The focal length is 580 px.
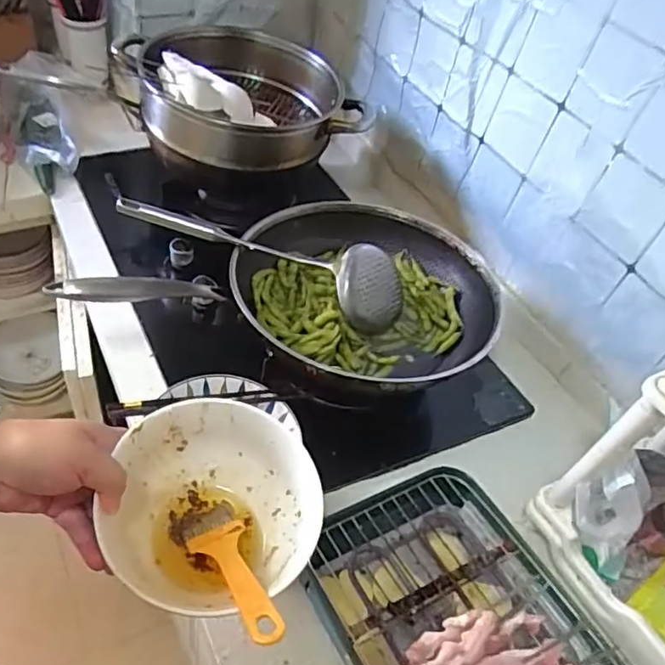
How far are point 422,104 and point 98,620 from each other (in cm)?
120.1

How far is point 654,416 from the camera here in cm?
54.7

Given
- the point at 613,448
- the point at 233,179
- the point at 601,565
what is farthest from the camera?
the point at 233,179

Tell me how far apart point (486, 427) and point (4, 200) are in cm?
88.5

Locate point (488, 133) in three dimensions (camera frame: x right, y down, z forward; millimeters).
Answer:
(217, -283, 922)

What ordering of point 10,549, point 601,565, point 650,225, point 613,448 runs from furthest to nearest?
point 10,549, point 650,225, point 601,565, point 613,448

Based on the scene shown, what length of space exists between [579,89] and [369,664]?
708 millimetres

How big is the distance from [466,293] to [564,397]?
0.678 ft

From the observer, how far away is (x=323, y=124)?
88.2 centimetres

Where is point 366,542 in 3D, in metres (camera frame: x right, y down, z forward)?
(0.031, 0.222, 0.600)

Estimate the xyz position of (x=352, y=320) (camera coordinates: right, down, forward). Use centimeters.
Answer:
(1.8, -1.0, 75.2)

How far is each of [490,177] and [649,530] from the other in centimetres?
53.4

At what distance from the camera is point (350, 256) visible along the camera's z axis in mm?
760

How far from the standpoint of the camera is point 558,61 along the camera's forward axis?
2.671ft

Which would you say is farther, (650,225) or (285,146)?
(285,146)

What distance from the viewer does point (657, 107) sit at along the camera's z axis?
72.7 centimetres

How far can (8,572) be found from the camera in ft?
3.772

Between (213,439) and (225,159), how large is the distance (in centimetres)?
54.5

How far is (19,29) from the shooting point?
121.9 cm

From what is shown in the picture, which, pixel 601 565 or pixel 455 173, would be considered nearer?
pixel 601 565

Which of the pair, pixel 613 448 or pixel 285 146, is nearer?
pixel 613 448

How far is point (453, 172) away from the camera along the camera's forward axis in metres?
1.001

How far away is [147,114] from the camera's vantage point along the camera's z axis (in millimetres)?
888
